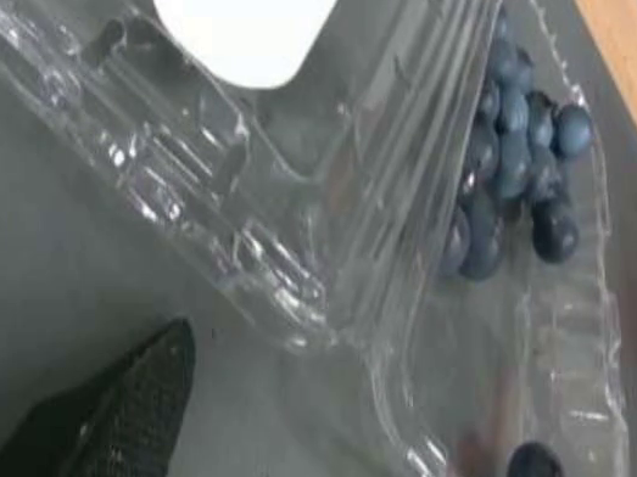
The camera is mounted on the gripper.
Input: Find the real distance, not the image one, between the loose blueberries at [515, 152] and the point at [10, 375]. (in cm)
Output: 17.7 cm
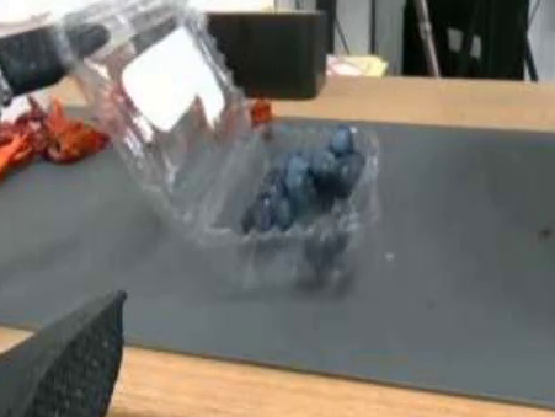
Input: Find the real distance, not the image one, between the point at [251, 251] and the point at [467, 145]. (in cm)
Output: 31.0 cm
